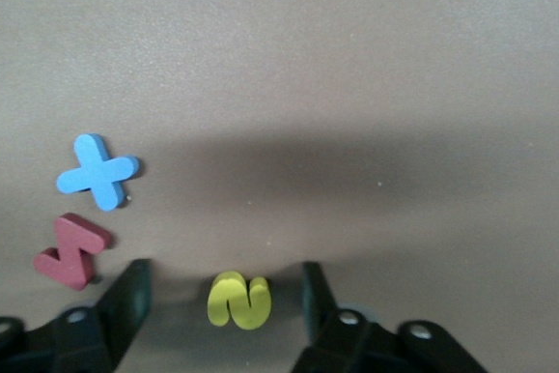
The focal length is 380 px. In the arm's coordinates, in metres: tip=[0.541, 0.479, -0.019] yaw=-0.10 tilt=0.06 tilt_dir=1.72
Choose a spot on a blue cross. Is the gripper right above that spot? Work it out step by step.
Blue cross: at (100, 172)
Where the gripper would land: (227, 278)
Offset right in the image: about -0.046 m
Offset up in the image: about 0.050 m
Image right, in the arm's axes = (cos(yaw), sin(yaw)) = (cos(-0.10), sin(-0.10)) = (0.995, -0.100)
Image up, in the arm's axes = (-sin(yaw), cos(yaw)) = (0.100, 0.995)
Move = offset right * image right + offset up * image up = -0.046 * (0.995, -0.100) + 0.050 * (0.100, 0.995) = (-0.041, 0.054) m
Target = tip + move = (0.541, 0.479) + (-0.041, 0.054) = (0.500, 0.533) m
Length of the move = sqrt((-0.041)^2 + 0.054^2) = 0.068 m
Lined up (within 0.02 m)? 0.068 >= 0.02, so no
